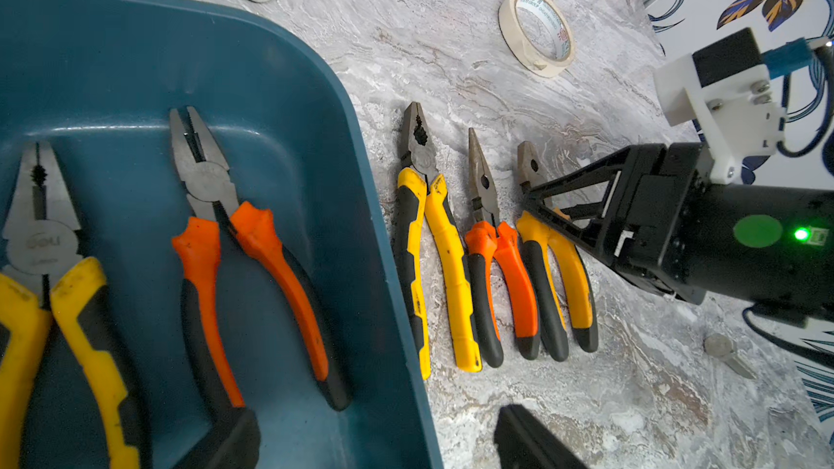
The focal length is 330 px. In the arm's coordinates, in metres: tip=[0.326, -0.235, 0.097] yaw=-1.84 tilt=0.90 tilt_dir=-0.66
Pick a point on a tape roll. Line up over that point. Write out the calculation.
Tape roll: at (529, 40)
Where the gripper would land: (311, 402)
Gap right in the picture ~ 0.194 m
Gap up in the picture ~ 0.300 m
Picture right, in the arm's axes = (cos(yaw), sin(yaw)) = (cos(-1.84), sin(-1.84)) = (-0.266, -0.964)
Picture up, in the arm's axes = (-sin(yaw), cos(yaw)) = (0.964, -0.266)
Move = gap right * picture right + gap up * picture up = 0.194 * (-0.266, -0.964) + 0.300 * (0.964, -0.266) = (0.238, -0.267) m
Target = tip + move = (0.326, -0.235) + (0.238, -0.267) = (0.564, -0.502) m
Distance to move = sqrt(0.238**2 + (-0.267)**2) = 0.358 m
Lined up before moving (within 0.02 m)? 0.358 >= 0.02, so no
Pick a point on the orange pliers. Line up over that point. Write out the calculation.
Orange pliers: at (493, 236)
Where the gripper would land: (311, 402)
Gap right in the picture ~ 0.116 m
Gap up in the picture ~ 0.094 m
Picture right, in the arm's axes = (cos(yaw), sin(yaw)) = (cos(-1.84), sin(-1.84)) = (-0.266, -0.964)
Picture up, in the arm's axes = (-sin(yaw), cos(yaw)) = (0.964, -0.266)
Move = gap right * picture right + gap up * picture up = 0.116 * (-0.266, -0.964) + 0.094 * (0.964, -0.266) = (0.060, -0.137) m
Target = tip + move = (0.326, -0.235) + (0.060, -0.137) = (0.386, -0.372) m
Distance to move = sqrt(0.060**2 + (-0.137)**2) = 0.150 m
Lined up before moving (within 0.02 m)? 0.150 >= 0.02, so no
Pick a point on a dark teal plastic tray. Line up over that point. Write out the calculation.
Dark teal plastic tray: at (66, 62)
Where the gripper would land: (311, 402)
Gap right in the picture ~ -0.115 m
Gap up in the picture ~ 0.125 m
Picture right, in the arm's axes = (cos(yaw), sin(yaw)) = (cos(-1.84), sin(-1.84)) = (-0.266, -0.964)
Picture up, in the arm's axes = (-sin(yaw), cos(yaw)) = (0.964, -0.266)
Move = gap right * picture right + gap up * picture up = -0.115 * (-0.266, -0.964) + 0.125 * (0.964, -0.266) = (0.151, 0.078) m
Target = tip + move = (0.326, -0.235) + (0.151, 0.078) = (0.477, -0.157) m
Distance to move = sqrt(0.151**2 + 0.078**2) = 0.170 m
Lined up before moving (within 0.02 m)? 0.170 >= 0.02, so no
